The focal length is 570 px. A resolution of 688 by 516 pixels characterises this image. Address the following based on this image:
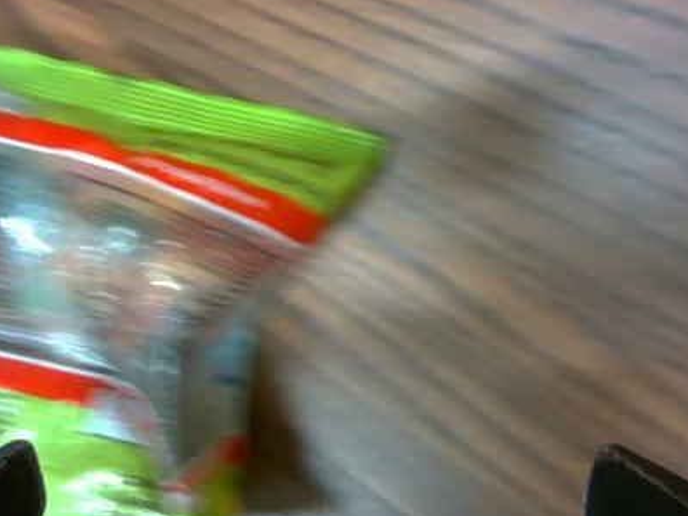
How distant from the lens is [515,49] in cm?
13.7

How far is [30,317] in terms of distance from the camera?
16.6cm

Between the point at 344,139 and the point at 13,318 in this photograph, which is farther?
the point at 13,318

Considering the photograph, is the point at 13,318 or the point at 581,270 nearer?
the point at 581,270

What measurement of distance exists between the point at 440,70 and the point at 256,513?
0.14m

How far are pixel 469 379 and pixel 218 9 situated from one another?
12.0cm

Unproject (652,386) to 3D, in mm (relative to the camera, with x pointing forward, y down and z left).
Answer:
(140, 31, -74)

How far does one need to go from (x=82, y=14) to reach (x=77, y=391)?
11.0cm

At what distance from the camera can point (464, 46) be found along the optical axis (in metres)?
0.14

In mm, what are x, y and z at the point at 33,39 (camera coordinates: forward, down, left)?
(166, -67, 94)

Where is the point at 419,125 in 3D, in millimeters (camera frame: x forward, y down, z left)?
(144, -33, -19)

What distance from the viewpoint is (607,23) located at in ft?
0.43

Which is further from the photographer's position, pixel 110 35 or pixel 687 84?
pixel 110 35

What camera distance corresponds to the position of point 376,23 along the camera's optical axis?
14.3 centimetres

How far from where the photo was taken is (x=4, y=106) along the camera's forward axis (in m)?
0.17

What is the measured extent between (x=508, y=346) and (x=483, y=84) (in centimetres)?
6.6

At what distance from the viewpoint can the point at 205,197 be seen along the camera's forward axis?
148mm

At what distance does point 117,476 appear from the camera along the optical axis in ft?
0.48

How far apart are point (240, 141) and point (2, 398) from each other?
0.11m

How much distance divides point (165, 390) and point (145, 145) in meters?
0.07

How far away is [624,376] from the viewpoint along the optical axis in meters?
0.14
